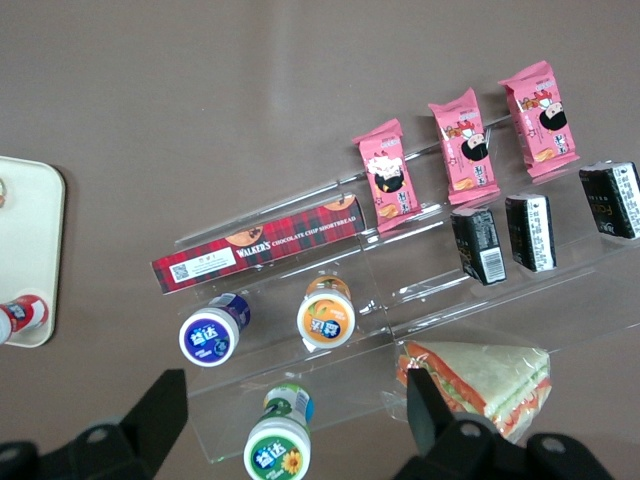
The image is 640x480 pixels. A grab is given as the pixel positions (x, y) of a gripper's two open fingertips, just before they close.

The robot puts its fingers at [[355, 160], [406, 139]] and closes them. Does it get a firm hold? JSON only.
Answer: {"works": true}

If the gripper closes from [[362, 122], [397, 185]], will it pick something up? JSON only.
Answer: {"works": false, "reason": "finger_hits_object"}

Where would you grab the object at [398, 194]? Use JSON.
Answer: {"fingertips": [[353, 164], [417, 185]]}

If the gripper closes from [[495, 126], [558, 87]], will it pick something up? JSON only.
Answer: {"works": true}

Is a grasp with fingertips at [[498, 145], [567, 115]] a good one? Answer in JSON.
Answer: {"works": true}

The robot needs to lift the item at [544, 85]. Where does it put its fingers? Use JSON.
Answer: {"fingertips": [[497, 143], [567, 114]]}

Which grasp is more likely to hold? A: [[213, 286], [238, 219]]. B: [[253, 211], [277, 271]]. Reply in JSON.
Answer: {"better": "B", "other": "blocked"}

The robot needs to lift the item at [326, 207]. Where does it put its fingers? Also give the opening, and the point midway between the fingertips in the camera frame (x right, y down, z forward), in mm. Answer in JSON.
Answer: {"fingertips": [[253, 216], [271, 269]], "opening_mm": 64, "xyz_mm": [-71, 3, 444]}

